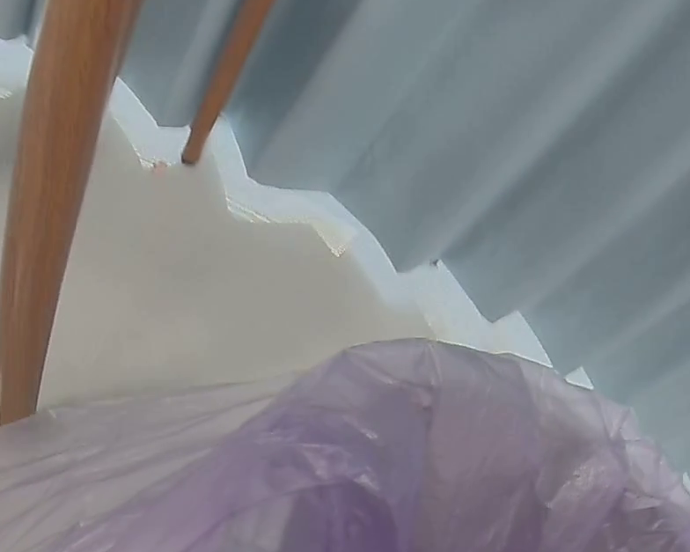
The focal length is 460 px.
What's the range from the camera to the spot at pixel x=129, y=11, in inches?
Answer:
4.6 inches
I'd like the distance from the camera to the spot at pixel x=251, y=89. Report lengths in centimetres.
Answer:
56.4 centimetres
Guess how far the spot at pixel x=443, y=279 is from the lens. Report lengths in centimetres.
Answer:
74.6 centimetres
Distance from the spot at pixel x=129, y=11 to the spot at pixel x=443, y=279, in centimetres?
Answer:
66.7 centimetres
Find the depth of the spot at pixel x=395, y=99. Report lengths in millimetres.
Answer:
581 millimetres
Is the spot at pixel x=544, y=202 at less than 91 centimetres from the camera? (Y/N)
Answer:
Y
